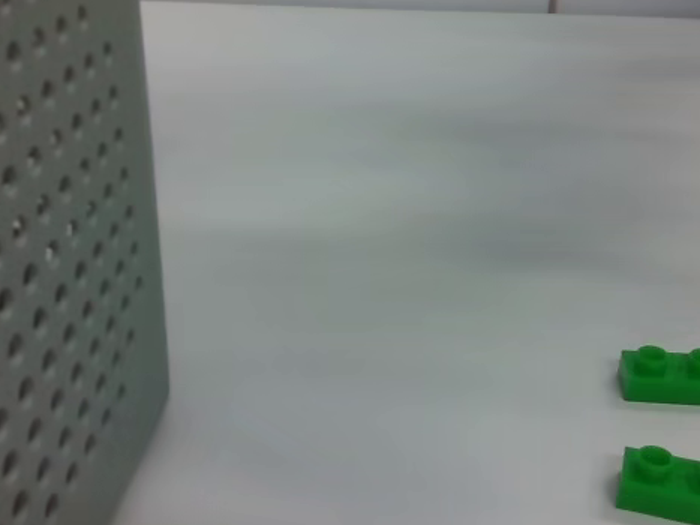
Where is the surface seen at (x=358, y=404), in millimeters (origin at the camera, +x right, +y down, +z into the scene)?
(3, 45, 291)

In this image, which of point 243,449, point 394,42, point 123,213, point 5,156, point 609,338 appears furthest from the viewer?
point 394,42

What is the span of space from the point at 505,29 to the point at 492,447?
0.48 metres

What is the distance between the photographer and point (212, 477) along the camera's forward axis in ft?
0.85

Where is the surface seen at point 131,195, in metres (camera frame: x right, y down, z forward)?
(-0.055, -0.017, 0.227)

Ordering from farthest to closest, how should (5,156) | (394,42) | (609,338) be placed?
(394,42) → (609,338) → (5,156)

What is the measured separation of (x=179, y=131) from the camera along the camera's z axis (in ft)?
1.69

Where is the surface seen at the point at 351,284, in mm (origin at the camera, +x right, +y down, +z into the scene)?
(1, 9, 359)

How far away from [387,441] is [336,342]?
5.6 cm

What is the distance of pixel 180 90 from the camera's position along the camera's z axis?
0.58 meters

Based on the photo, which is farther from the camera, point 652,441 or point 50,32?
point 652,441

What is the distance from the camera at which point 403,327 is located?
331 mm

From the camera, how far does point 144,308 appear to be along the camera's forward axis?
24.3cm

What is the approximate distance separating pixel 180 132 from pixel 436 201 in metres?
0.17

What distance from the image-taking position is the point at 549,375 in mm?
304

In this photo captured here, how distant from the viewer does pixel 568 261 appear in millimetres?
373

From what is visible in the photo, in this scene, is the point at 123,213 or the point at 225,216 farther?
the point at 225,216

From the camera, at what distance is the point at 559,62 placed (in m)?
0.61

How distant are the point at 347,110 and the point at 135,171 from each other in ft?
1.05

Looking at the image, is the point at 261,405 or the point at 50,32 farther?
the point at 261,405

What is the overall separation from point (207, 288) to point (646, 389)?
16.6 centimetres

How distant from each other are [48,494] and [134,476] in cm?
7.1

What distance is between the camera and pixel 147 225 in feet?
0.79
